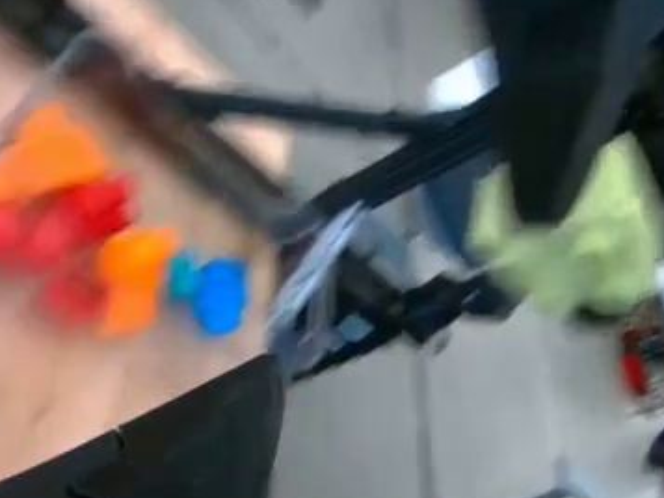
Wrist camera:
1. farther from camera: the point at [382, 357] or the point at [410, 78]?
The point at [410, 78].
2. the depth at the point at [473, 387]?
Approx. 2.9m.
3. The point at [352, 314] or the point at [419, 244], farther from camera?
The point at [419, 244].
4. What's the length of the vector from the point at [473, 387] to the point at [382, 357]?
Approx. 0.8m.
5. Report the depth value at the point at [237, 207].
Approx. 0.7m.
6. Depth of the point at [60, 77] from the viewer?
Approx. 0.5m.
